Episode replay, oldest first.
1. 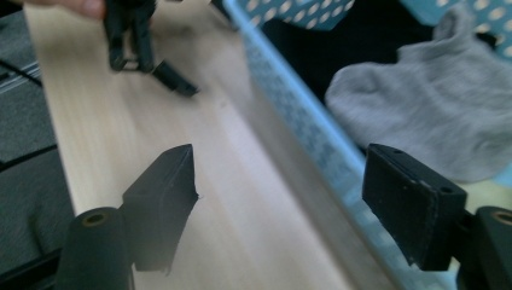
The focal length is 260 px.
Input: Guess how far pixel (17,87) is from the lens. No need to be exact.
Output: 113 cm.
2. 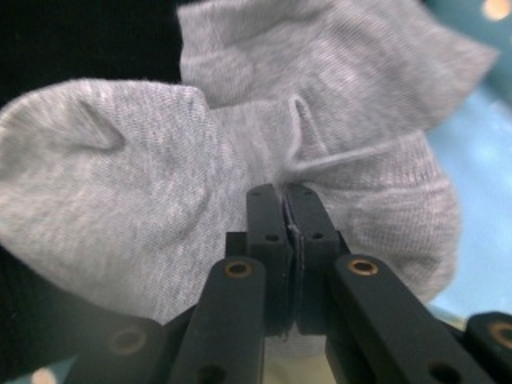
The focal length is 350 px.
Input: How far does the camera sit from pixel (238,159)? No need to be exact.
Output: 10 cm.
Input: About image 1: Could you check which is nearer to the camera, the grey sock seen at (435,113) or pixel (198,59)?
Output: The grey sock seen at (435,113).
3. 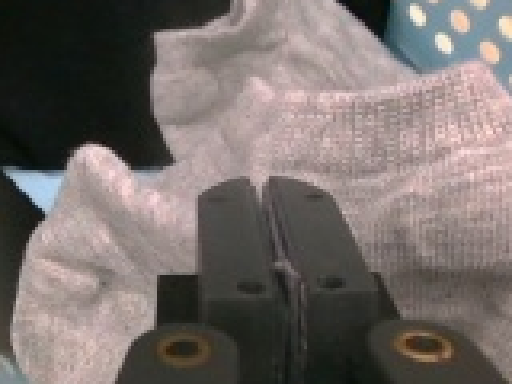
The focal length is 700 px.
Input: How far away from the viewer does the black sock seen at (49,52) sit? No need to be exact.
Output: 27 cm.
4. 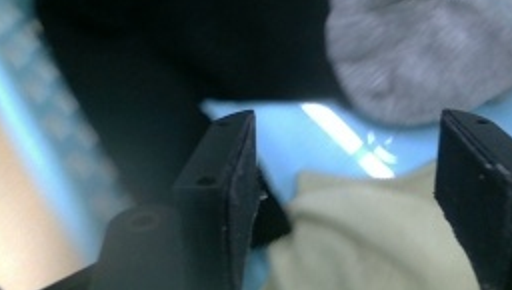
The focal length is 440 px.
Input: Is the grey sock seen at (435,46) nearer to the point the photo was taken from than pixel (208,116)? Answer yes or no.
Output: Yes.
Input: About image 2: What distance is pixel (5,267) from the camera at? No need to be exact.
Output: 9 cm.
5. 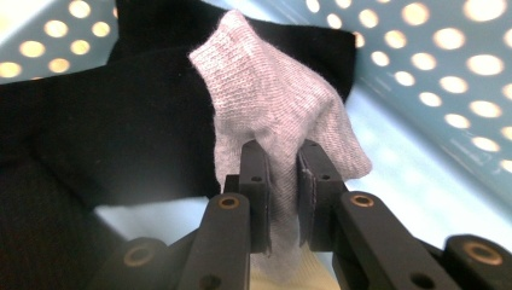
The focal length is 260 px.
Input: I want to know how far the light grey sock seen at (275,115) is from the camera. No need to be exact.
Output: 10 cm.
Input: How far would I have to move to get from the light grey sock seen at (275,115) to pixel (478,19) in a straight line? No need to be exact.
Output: 7 cm.
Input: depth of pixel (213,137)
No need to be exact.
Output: 14 cm.
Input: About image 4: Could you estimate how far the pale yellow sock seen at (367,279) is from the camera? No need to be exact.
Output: 17 cm.
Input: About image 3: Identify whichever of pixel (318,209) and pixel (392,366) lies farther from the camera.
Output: Pixel (318,209).
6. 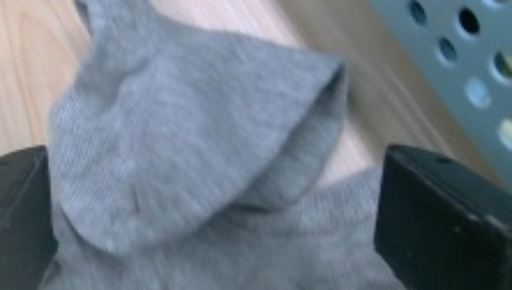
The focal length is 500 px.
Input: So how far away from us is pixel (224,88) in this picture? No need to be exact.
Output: 15 cm.
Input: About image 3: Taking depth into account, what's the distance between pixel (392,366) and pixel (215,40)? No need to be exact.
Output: 18 cm.
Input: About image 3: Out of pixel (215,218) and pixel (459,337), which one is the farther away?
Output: Pixel (215,218).
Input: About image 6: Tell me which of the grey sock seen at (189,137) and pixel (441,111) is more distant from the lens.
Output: Pixel (441,111).
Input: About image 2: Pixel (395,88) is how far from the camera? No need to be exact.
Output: 9 cm.
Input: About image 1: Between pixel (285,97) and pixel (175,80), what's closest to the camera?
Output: Pixel (285,97).
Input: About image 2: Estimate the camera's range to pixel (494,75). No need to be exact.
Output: 13 cm.
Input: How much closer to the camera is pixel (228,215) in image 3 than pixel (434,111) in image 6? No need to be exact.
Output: 8 cm.
